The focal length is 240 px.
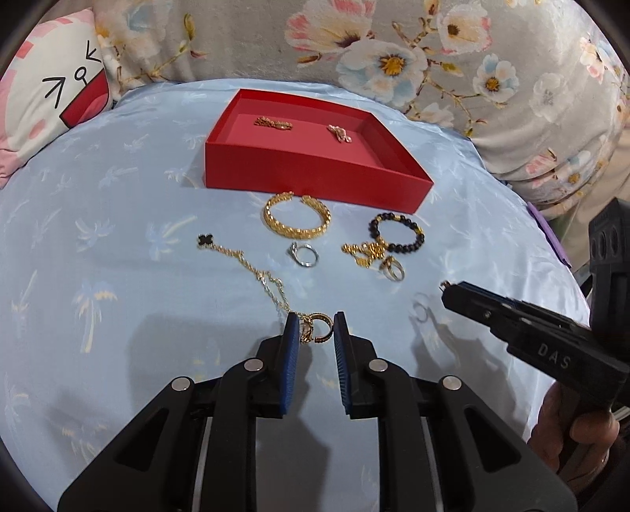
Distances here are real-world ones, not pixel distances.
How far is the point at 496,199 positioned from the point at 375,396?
62.9 centimetres

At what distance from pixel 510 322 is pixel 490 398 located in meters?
0.10

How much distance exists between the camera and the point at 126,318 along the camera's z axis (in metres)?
0.12

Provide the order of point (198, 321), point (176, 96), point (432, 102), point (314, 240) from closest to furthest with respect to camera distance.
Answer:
point (198, 321)
point (314, 240)
point (176, 96)
point (432, 102)

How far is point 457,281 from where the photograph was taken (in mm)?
222

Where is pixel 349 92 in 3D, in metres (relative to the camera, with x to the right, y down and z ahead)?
(0.084, -0.404, 0.498)

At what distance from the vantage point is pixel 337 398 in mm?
125

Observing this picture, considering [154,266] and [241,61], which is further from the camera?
[241,61]

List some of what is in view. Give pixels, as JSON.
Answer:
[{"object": "gold ring", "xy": [319, 333]}]

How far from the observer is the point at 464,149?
57.6 cm

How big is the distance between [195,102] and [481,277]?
1.720ft

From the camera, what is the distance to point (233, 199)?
0.694 feet

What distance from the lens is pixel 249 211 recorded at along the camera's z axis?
20.6cm

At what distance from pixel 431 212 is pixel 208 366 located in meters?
0.31

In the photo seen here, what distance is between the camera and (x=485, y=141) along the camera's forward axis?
559mm

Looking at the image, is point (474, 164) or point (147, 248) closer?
point (147, 248)

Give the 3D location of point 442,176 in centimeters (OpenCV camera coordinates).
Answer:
(23.7, -14.7, 39.0)

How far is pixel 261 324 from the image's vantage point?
0.472 feet
